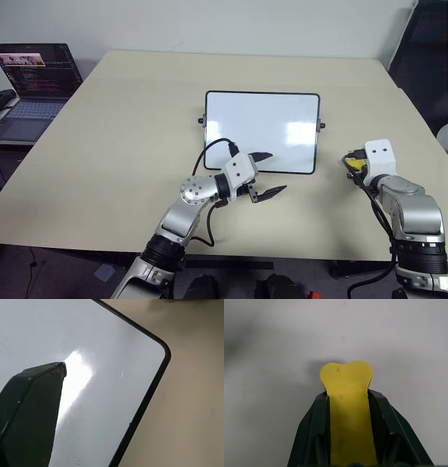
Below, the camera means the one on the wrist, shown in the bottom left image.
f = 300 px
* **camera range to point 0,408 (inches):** 3
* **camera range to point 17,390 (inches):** 3
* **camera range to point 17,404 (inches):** 3
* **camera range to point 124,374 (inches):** 7
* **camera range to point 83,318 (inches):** 8
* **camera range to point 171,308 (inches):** 15
